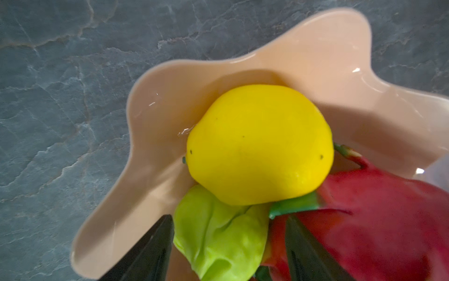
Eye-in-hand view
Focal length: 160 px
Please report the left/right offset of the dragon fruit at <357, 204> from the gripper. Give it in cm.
right: 7.5 cm

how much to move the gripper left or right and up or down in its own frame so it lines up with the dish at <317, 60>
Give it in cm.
right: 6.3 cm, up: 8.3 cm

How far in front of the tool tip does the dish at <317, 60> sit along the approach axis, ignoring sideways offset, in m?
0.056 m

